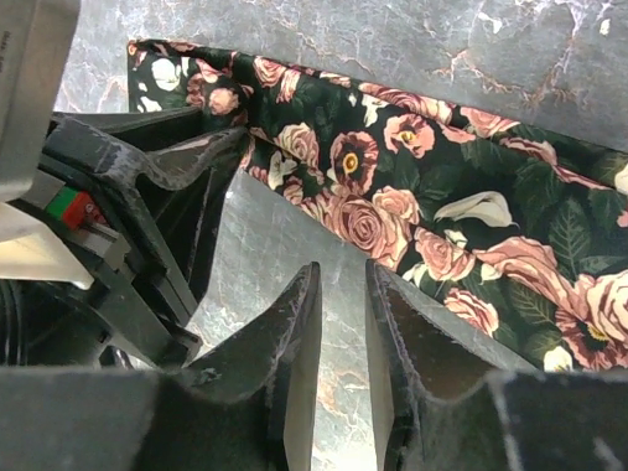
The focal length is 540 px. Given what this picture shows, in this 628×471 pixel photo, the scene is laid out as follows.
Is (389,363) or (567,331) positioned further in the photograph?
(567,331)

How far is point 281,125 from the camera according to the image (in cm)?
20.8

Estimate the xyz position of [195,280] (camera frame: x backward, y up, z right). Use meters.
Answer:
(-0.204, -0.017, -0.044)

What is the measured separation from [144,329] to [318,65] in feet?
0.389

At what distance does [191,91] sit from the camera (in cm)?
22.8

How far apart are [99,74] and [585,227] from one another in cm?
34.3

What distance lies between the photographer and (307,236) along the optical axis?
222mm

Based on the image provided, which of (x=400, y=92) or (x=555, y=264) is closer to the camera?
(x=555, y=264)

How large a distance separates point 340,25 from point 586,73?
3.83 inches

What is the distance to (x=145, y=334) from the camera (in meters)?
0.162

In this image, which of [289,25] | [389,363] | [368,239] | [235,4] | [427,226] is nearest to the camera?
[389,363]

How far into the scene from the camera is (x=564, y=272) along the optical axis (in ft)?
0.426

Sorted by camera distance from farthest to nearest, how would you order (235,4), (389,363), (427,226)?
(235,4), (427,226), (389,363)

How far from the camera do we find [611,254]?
0.399ft

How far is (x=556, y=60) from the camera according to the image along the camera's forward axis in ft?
0.460

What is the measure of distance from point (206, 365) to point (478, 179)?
0.314ft

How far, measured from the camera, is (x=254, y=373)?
0.255 ft

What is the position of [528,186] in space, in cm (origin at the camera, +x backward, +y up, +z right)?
(-13.6, 1.3, 5.6)

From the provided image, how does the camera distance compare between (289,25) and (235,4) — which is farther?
(235,4)

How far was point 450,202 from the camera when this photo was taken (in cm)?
15.3

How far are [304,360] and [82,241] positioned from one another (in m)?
0.072

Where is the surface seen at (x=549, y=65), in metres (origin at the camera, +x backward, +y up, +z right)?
(-0.142, 0.047, 0.065)

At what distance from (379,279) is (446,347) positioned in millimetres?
42
